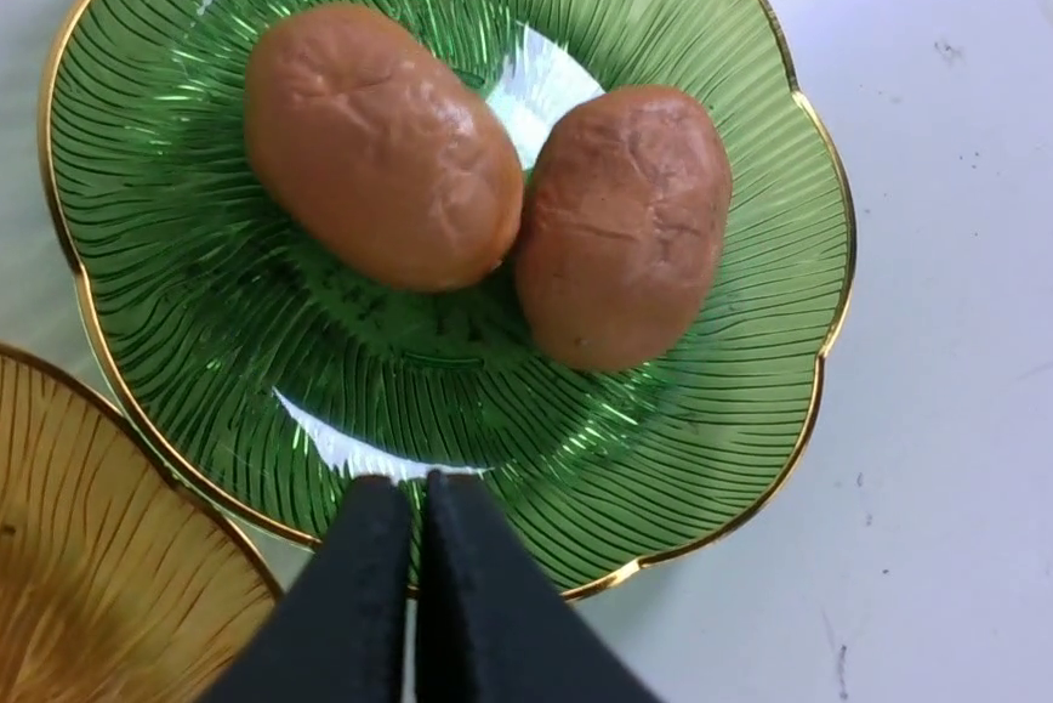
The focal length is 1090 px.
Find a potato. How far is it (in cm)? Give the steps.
Location: (380, 148)
Edge pixels: (258, 41), (500, 261)
Apparent size = sqrt((500 - 258)**2 + (261 - 41)**2) = 327 px
Physical size ~ 8.3 cm
Depth = focal length * physical size / apparent size = 1090 * 8.3 / 327 = 27.7 cm
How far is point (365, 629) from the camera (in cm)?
8.4
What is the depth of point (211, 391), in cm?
29.3
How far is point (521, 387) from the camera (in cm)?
34.0
